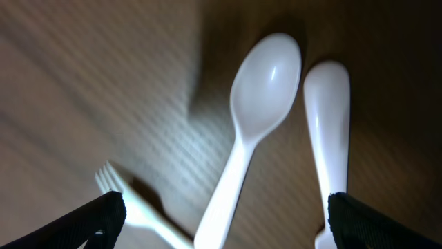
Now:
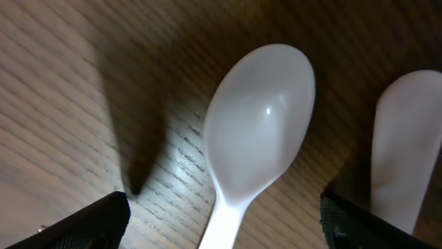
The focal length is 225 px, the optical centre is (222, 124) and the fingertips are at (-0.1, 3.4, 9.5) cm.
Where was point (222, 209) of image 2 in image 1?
[238, 146]
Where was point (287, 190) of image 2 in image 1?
[284, 144]
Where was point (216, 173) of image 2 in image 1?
[236, 115]
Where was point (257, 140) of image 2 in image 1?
[266, 95]
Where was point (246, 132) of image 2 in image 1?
[258, 88]
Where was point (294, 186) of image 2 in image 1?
[288, 139]
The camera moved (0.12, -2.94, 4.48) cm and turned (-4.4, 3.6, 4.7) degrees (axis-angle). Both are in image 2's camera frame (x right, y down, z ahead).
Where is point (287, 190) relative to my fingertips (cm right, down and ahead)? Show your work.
In image 1: (284, 144)
Lens distortion: small
Corrected for the turn = (284, 144) rotated by (4.4, -3.6, -4.7) degrees = (270, 122)
Disparity in y = 122 - 190 = -68 px
Pixels from centre = 122 - 124 = -2 px
Depth = (focal length * move down - pixels from centre * move ahead) / disparity = (225 * (-2.94) - (-2) * 4.48) / (-68) = (-661.5 - (-8.96)) / (-68) = -652.54 / (-68) = 9.6 cm
Right of the camera = (x - centre x) * depth / focal length = (287 - 222) * 9.6 / 225 = 2.8 cm
Down from the camera = (y - centre y) * depth / focal length = (190 - 124) * 9.6 / 225 = 2.8 cm
Offset = (right, down, depth) - fingertips = (2.8, 2.8, 9.6) - (-0.1, 3.4, 9.5) = (2.9, -0.6, 0.1) cm
Is that point where the fingertips would close? maybe
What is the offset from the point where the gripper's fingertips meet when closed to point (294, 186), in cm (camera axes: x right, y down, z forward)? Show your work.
In image 1: (288, 139)
Lens distortion: small
Corrected for the turn = (288, 139) rotated by (4.4, -3.6, -4.7) degrees = (273, 117)
Disparity in y = 117 - 186 = -69 px
Pixels from centre = 117 - 124 = -7 px
Depth = (focal length * move down - pixels from centre * move ahead) / disparity = (225 * (-2.94) - (-7) * 4.48) / (-69) = (-661.5 - (-31.36)) / (-69) = -630.14 / (-69) = 9.1 cm
Right of the camera = (x - centre x) * depth / focal length = (294 - 222) * 9.1 / 225 = 2.9 cm
Down from the camera = (y - centre y) * depth / focal length = (186 - 124) * 9.1 / 225 = 2.5 cm
Offset = (right, down, depth) - fingertips = (2.9, 2.5, 9.1) - (-0.1, 3.4, 9.5) = (3.0, -0.9, -0.4) cm
Is that point where the fingertips would close? maybe
